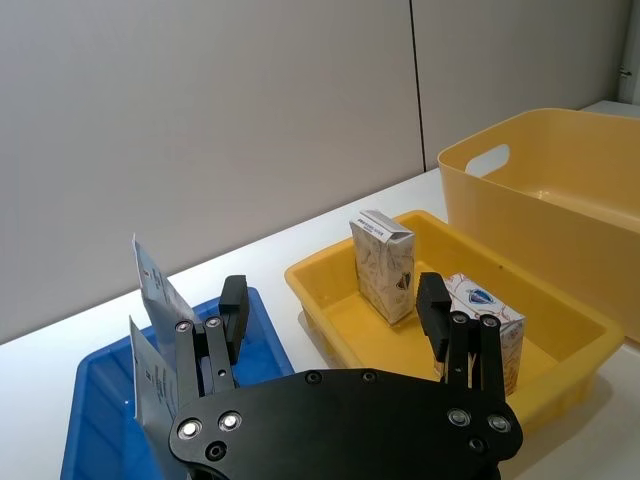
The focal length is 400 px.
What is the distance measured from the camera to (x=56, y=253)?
491mm

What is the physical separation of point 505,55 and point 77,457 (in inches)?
30.74

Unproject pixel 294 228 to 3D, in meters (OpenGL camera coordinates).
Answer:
(-0.039, 0.021, -0.632)

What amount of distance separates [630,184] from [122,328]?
634 millimetres

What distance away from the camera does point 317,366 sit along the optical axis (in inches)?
15.78

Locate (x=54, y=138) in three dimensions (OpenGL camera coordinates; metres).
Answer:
(-0.294, 0.115, -0.434)

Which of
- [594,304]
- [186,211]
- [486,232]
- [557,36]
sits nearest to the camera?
[594,304]

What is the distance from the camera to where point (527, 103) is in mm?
734

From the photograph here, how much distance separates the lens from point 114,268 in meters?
0.536

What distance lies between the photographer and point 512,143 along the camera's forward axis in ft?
1.711

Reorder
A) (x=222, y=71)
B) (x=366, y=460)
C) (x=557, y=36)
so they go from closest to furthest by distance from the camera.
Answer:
(x=366, y=460)
(x=222, y=71)
(x=557, y=36)

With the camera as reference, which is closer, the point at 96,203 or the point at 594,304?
the point at 594,304

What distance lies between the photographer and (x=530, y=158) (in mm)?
539

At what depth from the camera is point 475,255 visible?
0.387 metres

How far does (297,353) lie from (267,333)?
0.268 ft

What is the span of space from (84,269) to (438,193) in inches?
21.16

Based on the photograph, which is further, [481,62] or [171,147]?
[481,62]

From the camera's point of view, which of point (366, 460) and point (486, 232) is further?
point (486, 232)

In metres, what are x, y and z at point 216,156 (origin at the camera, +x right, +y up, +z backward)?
(-0.137, 0.114, -0.529)

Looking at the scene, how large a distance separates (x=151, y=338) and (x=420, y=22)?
54.9cm

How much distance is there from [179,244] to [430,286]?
466 millimetres

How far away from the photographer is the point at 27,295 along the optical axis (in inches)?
19.59

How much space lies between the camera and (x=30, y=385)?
436mm
